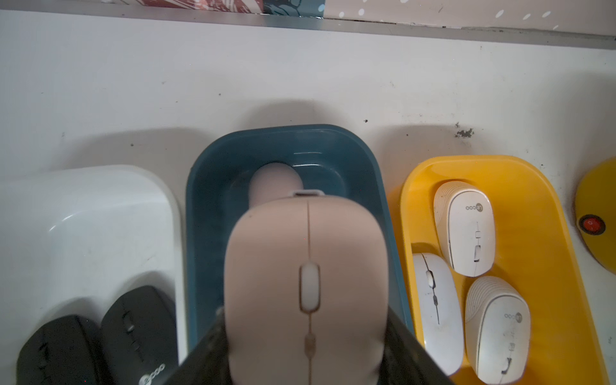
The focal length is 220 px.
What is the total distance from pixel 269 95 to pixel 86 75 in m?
0.209

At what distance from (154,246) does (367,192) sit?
217 mm

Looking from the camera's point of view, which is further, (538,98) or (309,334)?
(538,98)

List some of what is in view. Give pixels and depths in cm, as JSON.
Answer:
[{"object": "blue bin", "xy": [200, 200], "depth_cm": 18.1}, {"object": "pale pink mouse", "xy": [307, 283], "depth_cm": 6.8}]

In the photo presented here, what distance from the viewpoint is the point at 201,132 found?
25.0cm

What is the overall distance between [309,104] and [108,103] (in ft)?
0.753

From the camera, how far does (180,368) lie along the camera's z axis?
6.1 cm

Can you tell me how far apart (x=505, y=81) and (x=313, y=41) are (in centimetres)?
28.5

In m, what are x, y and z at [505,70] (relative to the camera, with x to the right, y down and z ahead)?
(0.296, -0.163, 0.320)

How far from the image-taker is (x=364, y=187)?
20.7 cm

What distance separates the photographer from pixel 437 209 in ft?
0.811

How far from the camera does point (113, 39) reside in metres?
0.261

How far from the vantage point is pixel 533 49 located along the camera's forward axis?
1.097 feet

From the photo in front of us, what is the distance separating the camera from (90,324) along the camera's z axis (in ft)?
0.642

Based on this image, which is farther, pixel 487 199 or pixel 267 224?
pixel 487 199

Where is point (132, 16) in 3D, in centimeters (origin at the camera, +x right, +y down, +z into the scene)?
(-23.1, -21.4, 28.7)

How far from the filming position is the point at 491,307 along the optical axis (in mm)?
216
